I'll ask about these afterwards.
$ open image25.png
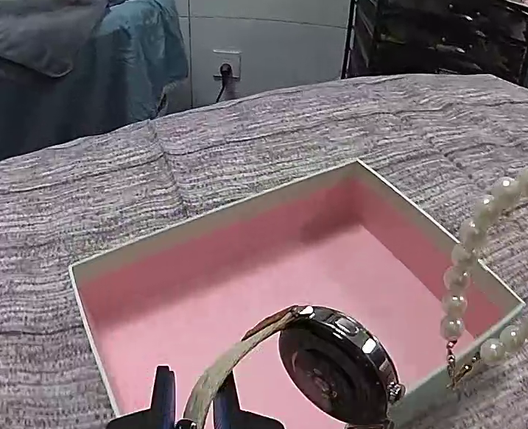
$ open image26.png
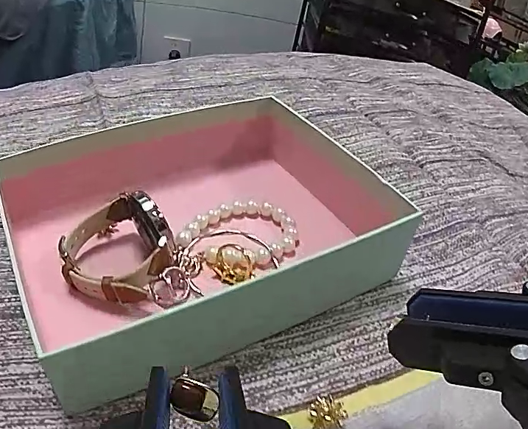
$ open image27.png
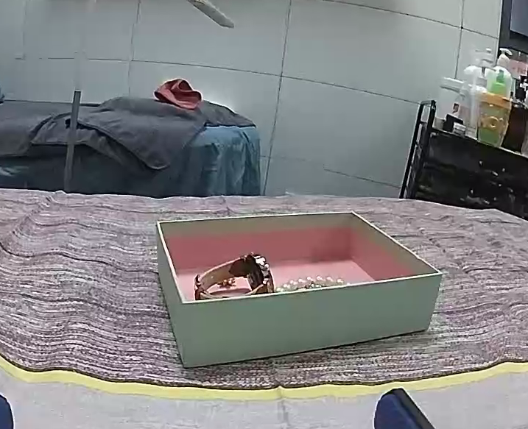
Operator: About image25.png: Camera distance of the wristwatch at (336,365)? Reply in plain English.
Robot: Approximately 0.119 metres.
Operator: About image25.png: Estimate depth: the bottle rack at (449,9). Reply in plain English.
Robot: Roughly 0.780 metres.
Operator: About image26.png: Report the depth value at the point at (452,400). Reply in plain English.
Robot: The point at (452,400) sits about 0.197 metres away.
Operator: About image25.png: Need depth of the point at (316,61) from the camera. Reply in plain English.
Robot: Looks like 1.365 metres.
